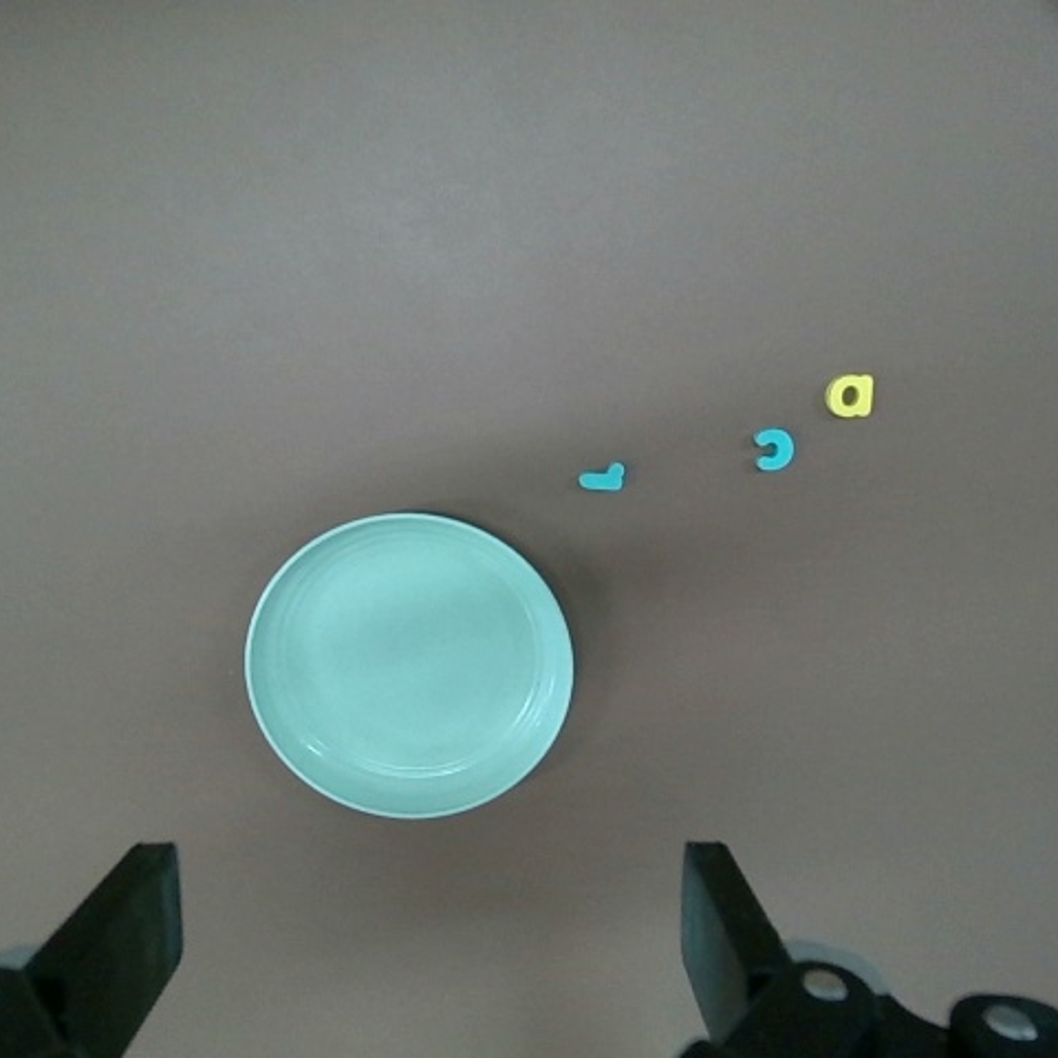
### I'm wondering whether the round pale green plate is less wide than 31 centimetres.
yes

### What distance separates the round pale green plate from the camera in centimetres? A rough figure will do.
54 centimetres

